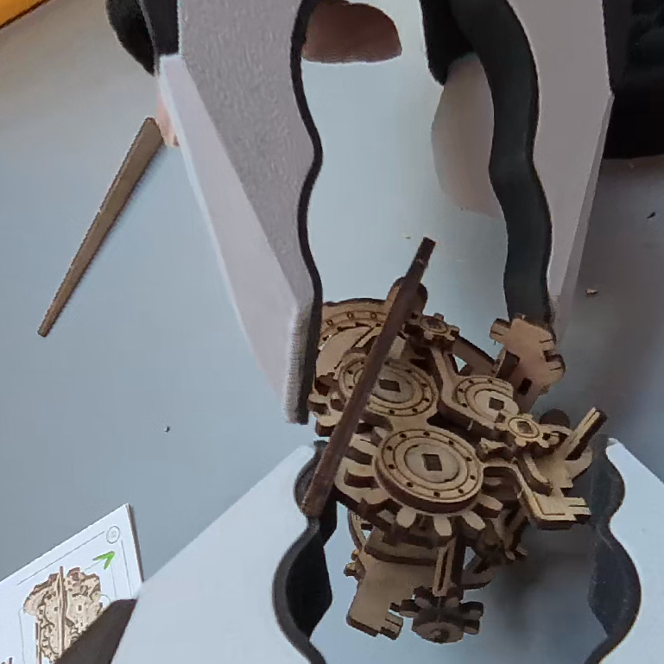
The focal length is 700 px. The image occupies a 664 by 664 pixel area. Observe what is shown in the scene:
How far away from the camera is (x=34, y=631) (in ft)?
0.867

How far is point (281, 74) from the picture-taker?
138 millimetres

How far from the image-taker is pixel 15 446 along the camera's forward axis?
0.319 metres

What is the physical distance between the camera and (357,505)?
12.1 centimetres

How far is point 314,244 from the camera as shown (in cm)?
27.3

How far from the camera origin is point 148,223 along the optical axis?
33.5 cm

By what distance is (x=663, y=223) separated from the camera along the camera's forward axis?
0.197 m

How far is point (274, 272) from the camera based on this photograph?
0.138 m
